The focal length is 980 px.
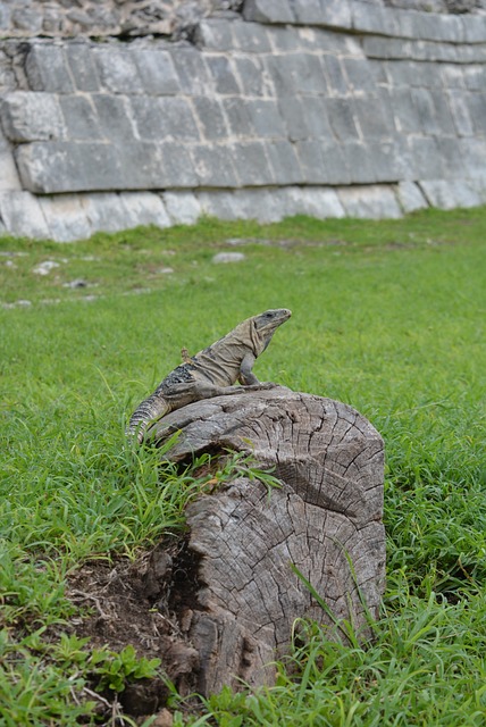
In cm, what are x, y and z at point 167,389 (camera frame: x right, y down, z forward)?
(-33, 11, 431)

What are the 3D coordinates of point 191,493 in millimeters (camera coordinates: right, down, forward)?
(-196, 494, 3732)

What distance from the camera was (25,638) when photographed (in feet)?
9.92

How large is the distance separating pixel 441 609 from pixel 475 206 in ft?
46.5

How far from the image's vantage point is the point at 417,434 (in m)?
5.20

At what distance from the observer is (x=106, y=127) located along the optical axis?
1244cm

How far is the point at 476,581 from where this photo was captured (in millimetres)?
4340

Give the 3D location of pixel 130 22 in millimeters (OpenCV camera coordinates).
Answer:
(-1564, -4722, 13586)

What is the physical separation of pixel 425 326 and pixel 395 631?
5.53m

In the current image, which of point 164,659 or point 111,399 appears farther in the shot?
point 111,399

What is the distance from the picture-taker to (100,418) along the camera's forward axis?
4.74 metres

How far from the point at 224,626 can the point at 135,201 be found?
9.78 metres

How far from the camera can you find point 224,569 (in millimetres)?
3535

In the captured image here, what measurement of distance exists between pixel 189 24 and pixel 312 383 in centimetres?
921

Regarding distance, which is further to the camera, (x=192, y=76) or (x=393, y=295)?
(x=192, y=76)

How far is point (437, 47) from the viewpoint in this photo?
57.0 feet

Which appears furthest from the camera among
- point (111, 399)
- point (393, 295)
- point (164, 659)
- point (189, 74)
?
point (189, 74)

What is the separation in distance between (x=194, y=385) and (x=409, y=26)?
46.3ft

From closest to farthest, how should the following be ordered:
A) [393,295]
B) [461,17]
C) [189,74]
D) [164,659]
1. [164,659]
2. [393,295]
3. [189,74]
4. [461,17]

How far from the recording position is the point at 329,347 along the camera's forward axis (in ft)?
26.5

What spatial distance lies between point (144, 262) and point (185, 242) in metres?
1.15

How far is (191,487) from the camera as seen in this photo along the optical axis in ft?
12.2

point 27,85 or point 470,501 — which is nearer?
point 470,501
